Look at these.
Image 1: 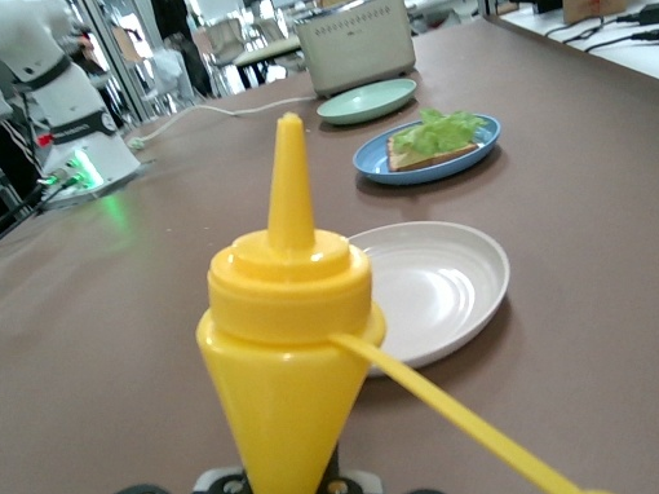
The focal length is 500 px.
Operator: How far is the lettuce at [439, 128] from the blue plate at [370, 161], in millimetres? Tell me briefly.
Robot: 107 mm or so.
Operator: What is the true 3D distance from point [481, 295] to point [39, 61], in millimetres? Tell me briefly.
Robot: It's about 962 mm.
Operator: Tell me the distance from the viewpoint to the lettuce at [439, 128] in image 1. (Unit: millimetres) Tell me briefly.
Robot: Approximately 651 mm.
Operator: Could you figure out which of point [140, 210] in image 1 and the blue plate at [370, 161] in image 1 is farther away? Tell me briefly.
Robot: The farther one is point [140, 210] in image 1.
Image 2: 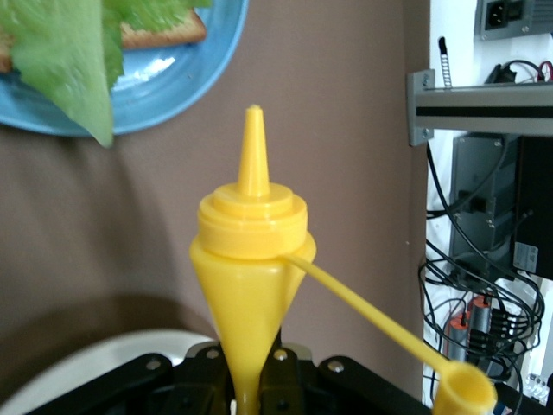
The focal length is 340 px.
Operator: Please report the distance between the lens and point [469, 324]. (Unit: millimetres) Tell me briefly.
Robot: It's 612 mm away.
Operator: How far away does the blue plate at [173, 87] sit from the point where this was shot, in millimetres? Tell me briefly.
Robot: Roughly 217 mm.
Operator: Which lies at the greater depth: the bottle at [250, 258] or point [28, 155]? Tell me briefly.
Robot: The farther one is point [28, 155].
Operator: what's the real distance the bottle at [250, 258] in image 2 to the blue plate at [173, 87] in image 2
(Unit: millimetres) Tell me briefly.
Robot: They're about 158 mm apart.
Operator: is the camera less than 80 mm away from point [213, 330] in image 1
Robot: no
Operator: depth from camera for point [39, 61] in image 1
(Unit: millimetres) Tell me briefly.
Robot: That's 960 mm.
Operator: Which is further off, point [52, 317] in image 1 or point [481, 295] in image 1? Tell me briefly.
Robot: Point [52, 317] in image 1 is farther.
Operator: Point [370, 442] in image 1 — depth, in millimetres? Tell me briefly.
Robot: Close to 310 mm.
